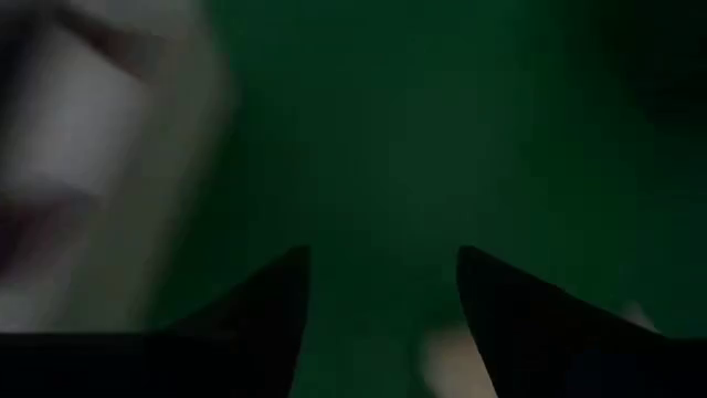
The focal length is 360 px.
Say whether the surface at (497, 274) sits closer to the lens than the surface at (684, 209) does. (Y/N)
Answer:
Y.
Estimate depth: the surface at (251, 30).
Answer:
21.0 centimeters.
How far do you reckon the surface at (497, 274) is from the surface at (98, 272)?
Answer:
20.1 centimeters.
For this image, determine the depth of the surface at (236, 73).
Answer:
20.7 centimeters.
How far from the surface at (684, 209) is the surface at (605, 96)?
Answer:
7.8 centimeters.
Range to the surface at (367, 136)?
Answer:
20.4 centimeters.
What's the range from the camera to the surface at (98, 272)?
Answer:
18.8 centimeters.
